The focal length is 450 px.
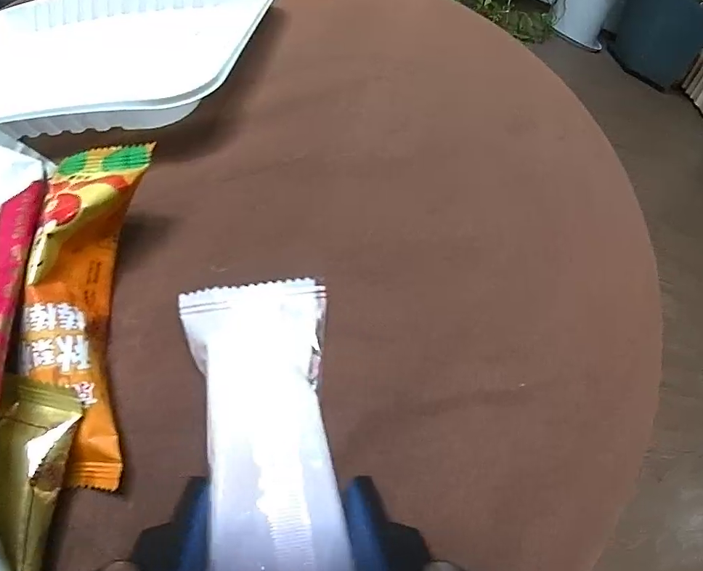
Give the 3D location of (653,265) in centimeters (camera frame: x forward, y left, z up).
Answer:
(20.4, -16.5, 2.0)

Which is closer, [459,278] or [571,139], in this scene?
[459,278]

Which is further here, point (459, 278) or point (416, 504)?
point (459, 278)

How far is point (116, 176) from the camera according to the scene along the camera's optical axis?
13.3cm

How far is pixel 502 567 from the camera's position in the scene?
0.379ft

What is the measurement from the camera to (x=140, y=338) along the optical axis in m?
0.141

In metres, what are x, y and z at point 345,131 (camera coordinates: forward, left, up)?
(0.215, 0.001, 0.078)

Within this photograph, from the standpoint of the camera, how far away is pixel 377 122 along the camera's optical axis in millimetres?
223

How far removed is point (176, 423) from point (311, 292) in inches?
2.34

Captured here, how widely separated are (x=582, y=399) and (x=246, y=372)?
0.127 metres

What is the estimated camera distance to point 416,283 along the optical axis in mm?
169

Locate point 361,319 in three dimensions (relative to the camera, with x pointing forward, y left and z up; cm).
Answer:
(15.7, -0.3, -1.2)

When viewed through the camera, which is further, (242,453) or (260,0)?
(260,0)

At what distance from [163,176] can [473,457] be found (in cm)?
17.0

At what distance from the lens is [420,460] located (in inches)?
5.20

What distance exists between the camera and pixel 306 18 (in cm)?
29.4

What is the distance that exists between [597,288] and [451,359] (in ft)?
0.294

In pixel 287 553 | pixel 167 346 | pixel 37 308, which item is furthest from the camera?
pixel 167 346

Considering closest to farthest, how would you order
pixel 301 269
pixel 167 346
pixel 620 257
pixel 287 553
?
pixel 287 553 < pixel 167 346 < pixel 301 269 < pixel 620 257

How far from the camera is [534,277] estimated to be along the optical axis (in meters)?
0.181

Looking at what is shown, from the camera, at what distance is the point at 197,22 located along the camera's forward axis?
27.8 cm

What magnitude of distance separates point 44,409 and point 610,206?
0.276 m

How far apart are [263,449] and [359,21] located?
317 millimetres
